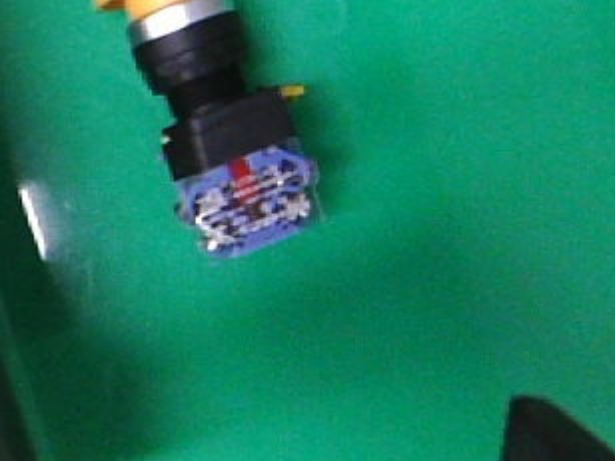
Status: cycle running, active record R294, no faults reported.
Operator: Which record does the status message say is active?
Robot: The active record is R294.
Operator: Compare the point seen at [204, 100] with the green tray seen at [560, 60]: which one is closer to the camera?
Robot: the point seen at [204, 100]
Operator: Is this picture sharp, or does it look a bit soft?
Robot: It looks rather soft and grainy, with fine details blurred.
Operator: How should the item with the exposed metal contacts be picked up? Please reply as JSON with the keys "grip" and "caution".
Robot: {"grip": "hold it gently around the black middle section", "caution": "avoid pressing on the metal contacts and the clear cover at the end"}
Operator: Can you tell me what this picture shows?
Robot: A black, blue and orange electrical component with a silver ring lies on a smooth green surface, with a dark shape poking in at the lower right corner.
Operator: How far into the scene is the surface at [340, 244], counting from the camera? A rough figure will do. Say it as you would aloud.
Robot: twenty-seven centimetres
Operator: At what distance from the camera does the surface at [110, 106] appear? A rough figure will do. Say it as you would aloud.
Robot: twenty-six centimetres
